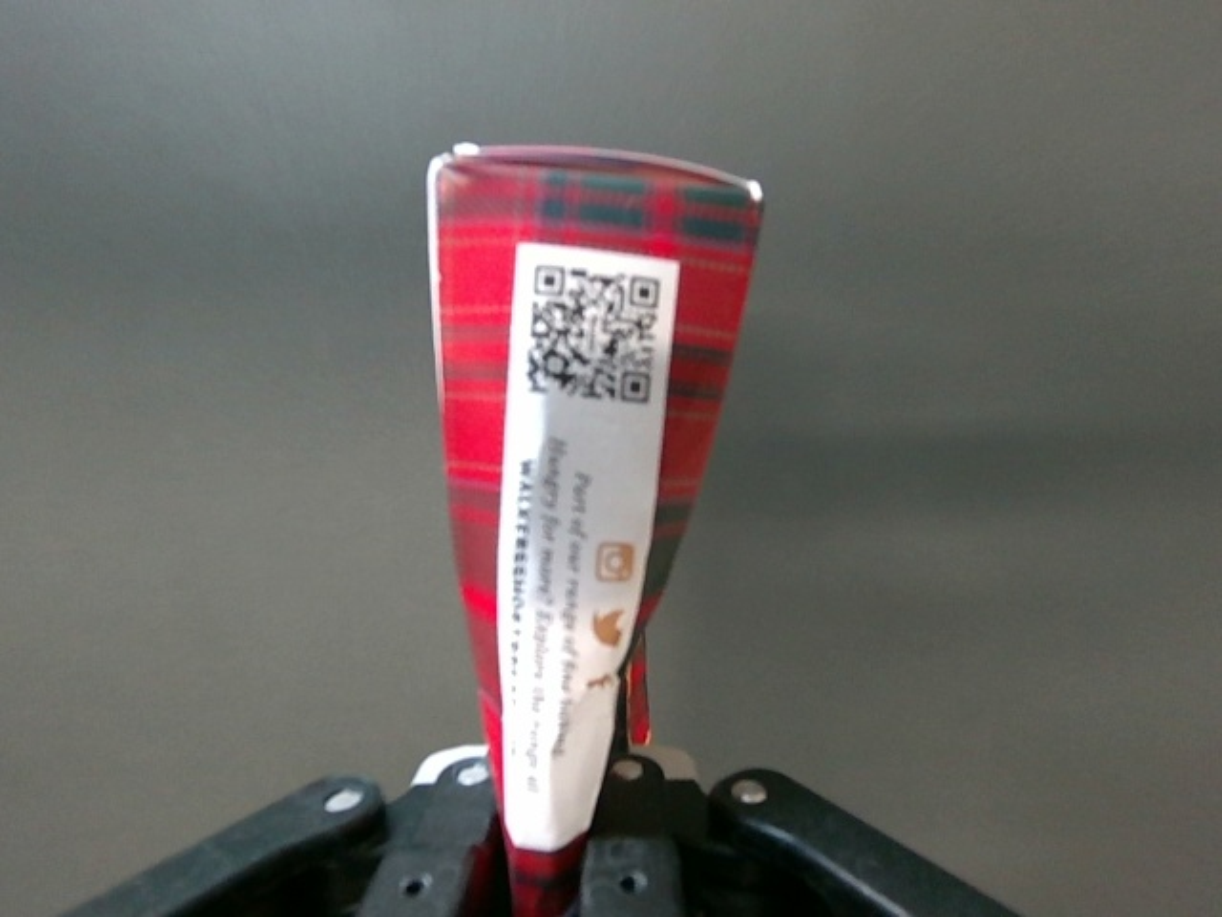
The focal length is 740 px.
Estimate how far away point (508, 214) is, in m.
0.081
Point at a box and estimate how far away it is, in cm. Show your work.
Position in the image: (585, 476)
Endpoints: (594, 151), (594, 803)
Apparent size = 803 - 151 = 652 px
Actual size ≈ 7.9 cm
Depth = focal length · actual size / apparent size = 740 · 7.9 / 652 = 9.0 cm
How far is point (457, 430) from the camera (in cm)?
8.9
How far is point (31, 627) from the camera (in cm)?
32.7
